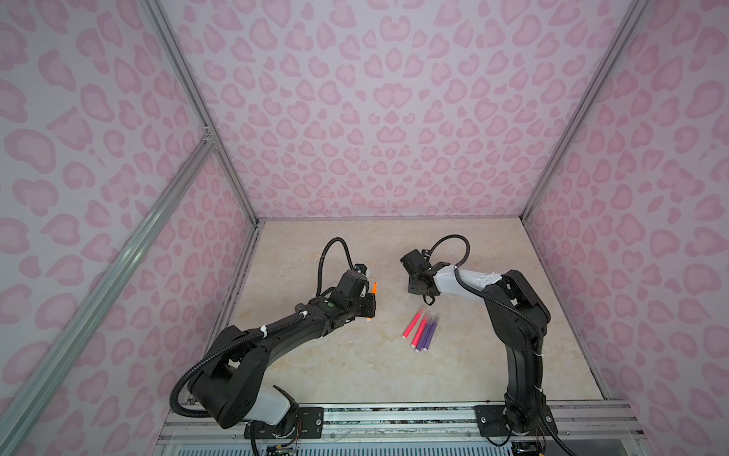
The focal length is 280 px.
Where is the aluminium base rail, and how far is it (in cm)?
(483, 422), 74.6 cm
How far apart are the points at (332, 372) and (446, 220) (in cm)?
75.5
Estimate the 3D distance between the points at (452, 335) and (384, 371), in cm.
24.7
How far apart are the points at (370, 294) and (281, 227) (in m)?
0.621
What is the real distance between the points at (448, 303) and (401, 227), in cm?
38.5
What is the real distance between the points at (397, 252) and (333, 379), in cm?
50.8
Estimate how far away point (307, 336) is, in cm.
57.5
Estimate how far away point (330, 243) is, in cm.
69.7
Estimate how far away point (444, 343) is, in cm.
88.8
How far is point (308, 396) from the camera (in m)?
0.811
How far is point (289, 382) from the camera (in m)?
0.815
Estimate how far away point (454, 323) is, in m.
0.935
